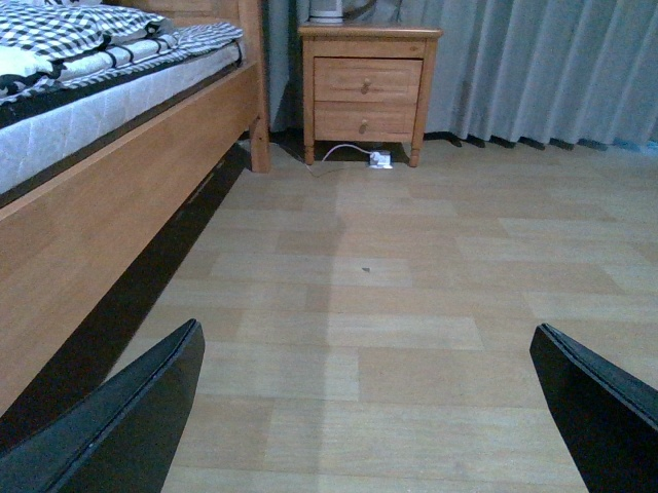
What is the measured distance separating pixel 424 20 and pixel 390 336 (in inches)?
56.13

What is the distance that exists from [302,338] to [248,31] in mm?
1051

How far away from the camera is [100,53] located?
58.4cm

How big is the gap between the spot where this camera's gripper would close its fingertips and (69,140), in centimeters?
52.6

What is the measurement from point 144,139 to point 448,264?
0.750 meters

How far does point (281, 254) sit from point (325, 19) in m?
1.023

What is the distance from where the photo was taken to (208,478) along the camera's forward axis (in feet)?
1.872

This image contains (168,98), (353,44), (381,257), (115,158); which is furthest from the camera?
(353,44)

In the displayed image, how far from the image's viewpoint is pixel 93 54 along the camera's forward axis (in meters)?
0.564

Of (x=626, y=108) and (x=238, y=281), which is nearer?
(x=238, y=281)

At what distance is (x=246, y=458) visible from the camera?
0.597 metres

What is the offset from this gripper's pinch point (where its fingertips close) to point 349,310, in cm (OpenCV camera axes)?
(3.6, 10.6, 79.4)

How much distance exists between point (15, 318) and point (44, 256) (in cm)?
7.1

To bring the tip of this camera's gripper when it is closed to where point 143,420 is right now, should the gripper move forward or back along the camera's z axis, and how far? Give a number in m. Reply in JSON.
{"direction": "back", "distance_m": 0.028}

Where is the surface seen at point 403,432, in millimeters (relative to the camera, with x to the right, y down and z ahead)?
(118, 284, 641)

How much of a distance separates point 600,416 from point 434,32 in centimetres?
153.0

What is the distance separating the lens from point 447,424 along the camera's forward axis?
654mm

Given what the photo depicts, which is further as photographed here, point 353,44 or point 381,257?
point 353,44

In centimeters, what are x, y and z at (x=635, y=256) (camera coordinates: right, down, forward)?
(83.3, 1.0, 110.2)

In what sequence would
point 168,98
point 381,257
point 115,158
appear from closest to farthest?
point 115,158, point 168,98, point 381,257

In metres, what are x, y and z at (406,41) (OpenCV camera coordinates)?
(0.266, -0.721, 1.393)

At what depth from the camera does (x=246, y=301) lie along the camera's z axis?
0.924 m

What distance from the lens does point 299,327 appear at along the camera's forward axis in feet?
2.800

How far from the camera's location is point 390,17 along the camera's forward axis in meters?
1.676

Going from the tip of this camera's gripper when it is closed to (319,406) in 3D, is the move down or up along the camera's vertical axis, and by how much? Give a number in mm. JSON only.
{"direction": "down", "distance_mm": 235}

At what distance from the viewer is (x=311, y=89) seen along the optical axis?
1499 mm

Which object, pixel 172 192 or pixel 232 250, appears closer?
pixel 172 192
